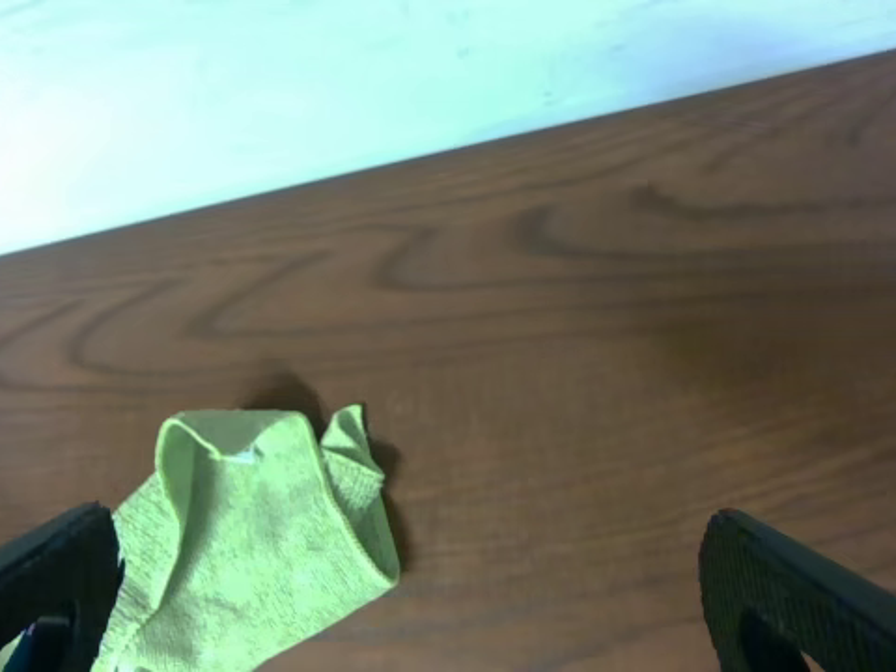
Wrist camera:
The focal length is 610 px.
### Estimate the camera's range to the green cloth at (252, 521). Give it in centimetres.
Roughly 32.4 centimeters from the viewpoint.

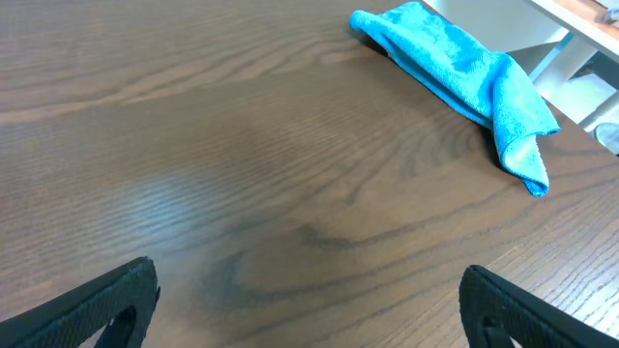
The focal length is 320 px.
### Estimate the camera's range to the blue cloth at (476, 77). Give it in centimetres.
Roughly 36.8 centimeters from the viewpoint.

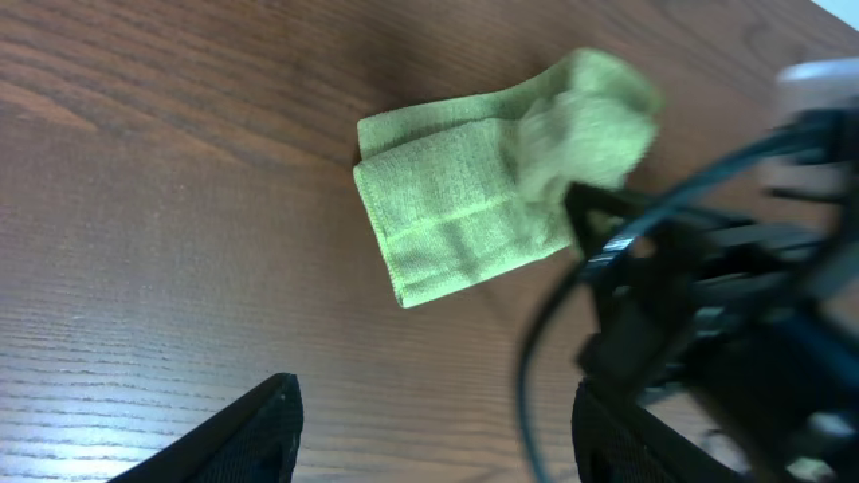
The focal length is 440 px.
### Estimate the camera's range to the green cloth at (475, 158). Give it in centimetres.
Roughly 31.0 centimeters from the viewpoint.

